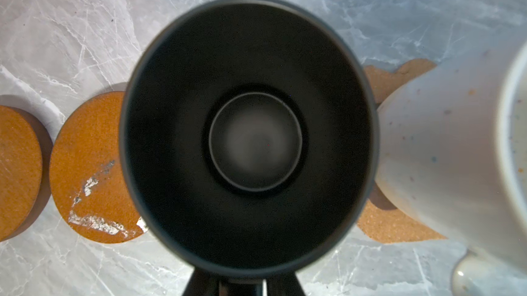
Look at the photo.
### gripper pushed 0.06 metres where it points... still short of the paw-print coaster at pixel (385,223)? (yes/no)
no

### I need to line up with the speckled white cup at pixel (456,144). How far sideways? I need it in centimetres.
Roughly 7.2 centimetres right.

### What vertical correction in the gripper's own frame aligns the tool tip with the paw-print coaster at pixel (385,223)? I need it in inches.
Move the gripper 1.4 inches down.

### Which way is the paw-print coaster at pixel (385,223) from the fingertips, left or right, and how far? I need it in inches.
That's 3.9 inches right.

